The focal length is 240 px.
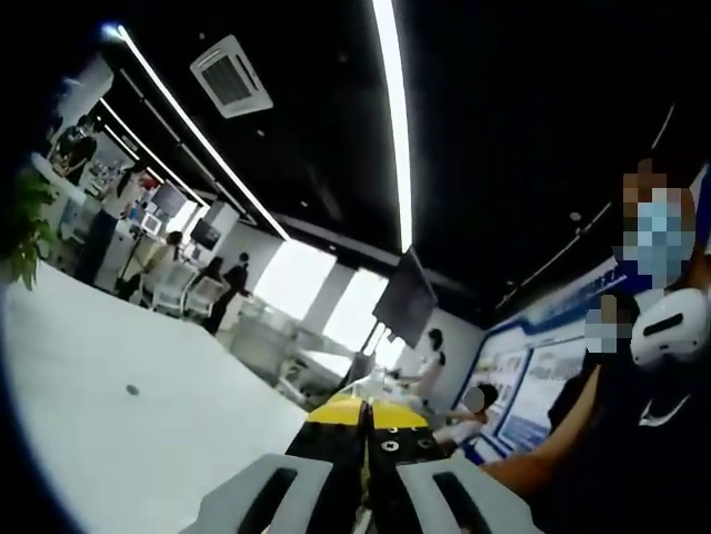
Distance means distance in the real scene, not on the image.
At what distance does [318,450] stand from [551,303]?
2.866 m

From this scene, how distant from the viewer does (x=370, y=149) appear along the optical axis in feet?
6.996

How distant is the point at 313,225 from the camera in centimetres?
475.6

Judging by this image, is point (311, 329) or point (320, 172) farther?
point (311, 329)

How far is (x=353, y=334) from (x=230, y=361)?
4037 mm

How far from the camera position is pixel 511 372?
92.53 inches

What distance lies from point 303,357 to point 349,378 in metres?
1.382

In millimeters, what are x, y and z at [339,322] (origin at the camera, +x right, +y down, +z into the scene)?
(-610, 677, 5039)

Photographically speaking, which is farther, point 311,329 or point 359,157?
point 311,329

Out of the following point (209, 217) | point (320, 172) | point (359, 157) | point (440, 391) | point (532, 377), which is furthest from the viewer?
point (209, 217)

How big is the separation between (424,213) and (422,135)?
1149 mm

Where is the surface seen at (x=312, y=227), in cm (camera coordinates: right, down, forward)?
(-115.5, -132.5, 474.4)

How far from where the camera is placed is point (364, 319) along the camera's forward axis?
5.003 meters

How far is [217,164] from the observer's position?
3.580 m

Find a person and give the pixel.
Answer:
[622, 434]

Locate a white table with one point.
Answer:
[122,389]

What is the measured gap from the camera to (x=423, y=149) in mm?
1831

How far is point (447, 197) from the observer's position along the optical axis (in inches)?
90.45

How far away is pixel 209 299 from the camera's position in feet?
8.857
